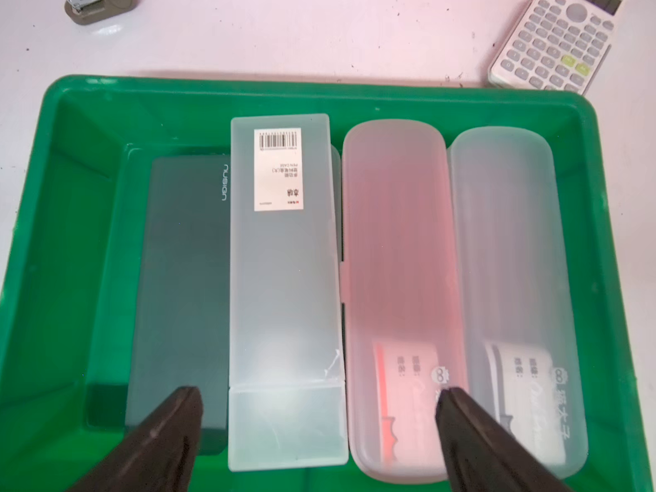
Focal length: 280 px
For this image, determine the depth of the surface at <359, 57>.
About 269 millimeters.
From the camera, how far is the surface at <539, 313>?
185 millimeters from the camera.
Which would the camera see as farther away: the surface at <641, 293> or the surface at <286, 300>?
Looks like the surface at <641, 293>.
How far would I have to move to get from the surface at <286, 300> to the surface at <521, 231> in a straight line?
Just about 170 millimeters.
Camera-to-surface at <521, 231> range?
Close to 196 millimeters.
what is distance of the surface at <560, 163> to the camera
202 millimeters, roughly.
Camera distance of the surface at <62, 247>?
I'd say 194 millimeters.
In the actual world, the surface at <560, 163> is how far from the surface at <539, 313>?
Looks like 103 millimeters.
